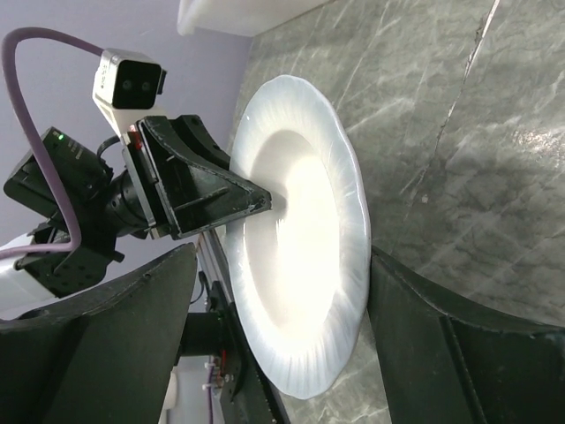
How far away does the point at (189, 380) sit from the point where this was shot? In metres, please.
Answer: 0.658 m
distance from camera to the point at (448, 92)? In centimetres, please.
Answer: 21.6 cm
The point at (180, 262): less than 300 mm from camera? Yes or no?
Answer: yes
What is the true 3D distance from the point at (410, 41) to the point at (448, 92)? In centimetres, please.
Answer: 6.1 cm
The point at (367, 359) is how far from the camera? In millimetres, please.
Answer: 250 mm
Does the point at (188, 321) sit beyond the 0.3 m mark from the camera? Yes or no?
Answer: yes
